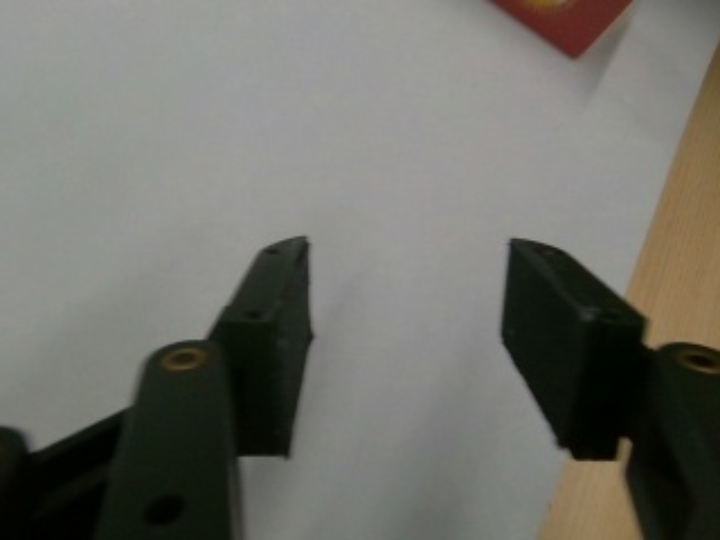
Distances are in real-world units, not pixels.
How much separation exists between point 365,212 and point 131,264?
7.9 cm

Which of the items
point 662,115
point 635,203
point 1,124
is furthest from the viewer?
point 662,115

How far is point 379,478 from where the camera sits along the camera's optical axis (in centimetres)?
14.7

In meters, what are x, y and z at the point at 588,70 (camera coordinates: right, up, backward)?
(0.109, 0.095, -0.232)

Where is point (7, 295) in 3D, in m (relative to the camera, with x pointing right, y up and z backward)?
(-0.100, -0.007, -0.137)

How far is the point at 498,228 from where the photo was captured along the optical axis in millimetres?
188

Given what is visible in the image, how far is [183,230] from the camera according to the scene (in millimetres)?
156

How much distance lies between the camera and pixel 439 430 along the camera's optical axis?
0.16 meters

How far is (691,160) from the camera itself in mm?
257

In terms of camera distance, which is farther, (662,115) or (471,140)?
(662,115)

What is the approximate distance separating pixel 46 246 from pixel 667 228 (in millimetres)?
259

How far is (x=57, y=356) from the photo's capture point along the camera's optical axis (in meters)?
0.14

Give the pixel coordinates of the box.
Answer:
(563, 16)

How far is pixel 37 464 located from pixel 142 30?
0.17 m

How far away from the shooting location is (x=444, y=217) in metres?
0.18

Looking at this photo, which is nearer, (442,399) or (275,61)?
(442,399)

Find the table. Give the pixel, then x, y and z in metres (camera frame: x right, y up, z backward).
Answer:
[696, 214], at (0.169, 0.028, -0.244)

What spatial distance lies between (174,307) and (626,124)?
0.21 m

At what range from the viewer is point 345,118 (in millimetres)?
187
